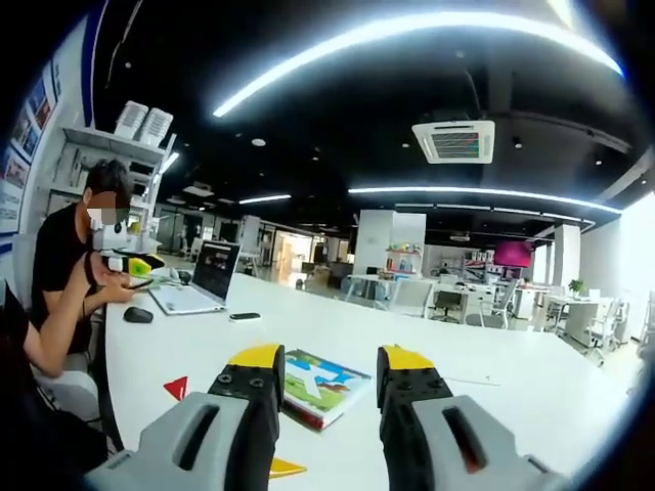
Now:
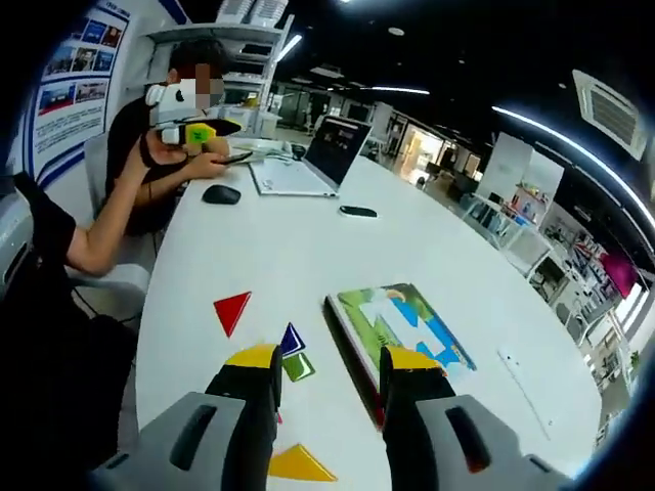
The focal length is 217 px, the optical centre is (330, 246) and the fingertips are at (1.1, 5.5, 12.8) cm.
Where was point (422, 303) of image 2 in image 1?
[310, 357]
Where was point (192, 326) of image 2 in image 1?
[154, 401]
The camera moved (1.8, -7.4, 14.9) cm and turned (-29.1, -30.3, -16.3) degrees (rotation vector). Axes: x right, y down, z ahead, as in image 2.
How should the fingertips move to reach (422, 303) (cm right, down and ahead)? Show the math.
Same point in image 1: (310, 357)
Lens distortion: too large to triangulate
Depth by eye ≈ 34.2 cm
Right of the camera ≈ 15.9 cm
Down from the camera ≈ 9.8 cm
From the fingertips = (right, down, depth) − fingertips = (15.9, 9.8, 34.2) − (1.1, 5.5, 12.8) = (14.8, 4.3, 21.4) cm
If I closed now, would that point be between the fingertips? no
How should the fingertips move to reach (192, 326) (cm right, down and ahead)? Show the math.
Same point in image 1: (154, 401)
Lens distortion: too large to triangulate
Depth by eye ≈ 22.0 cm
Right of the camera ≈ -17.3 cm
Down from the camera ≈ 10.1 cm
From the fingertips = (right, down, depth) − fingertips = (-17.3, 10.1, 22.0) − (1.1, 5.5, 12.8) = (-18.4, 4.6, 9.2) cm
If I closed now, would that point be between the fingertips? no
